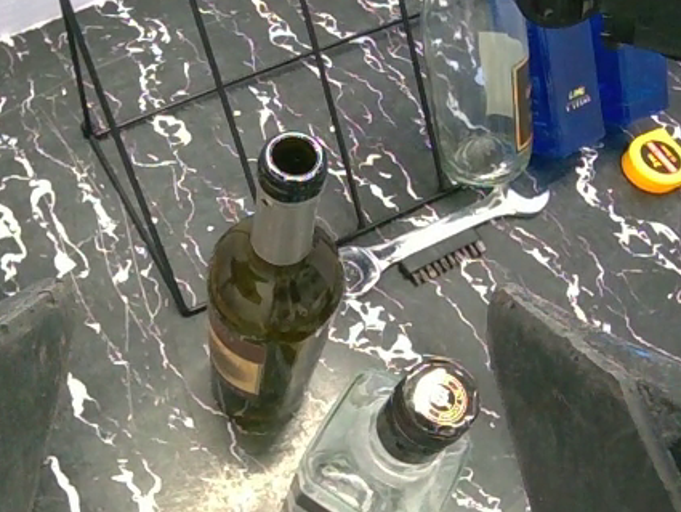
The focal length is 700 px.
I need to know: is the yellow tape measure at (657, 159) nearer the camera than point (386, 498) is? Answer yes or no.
no

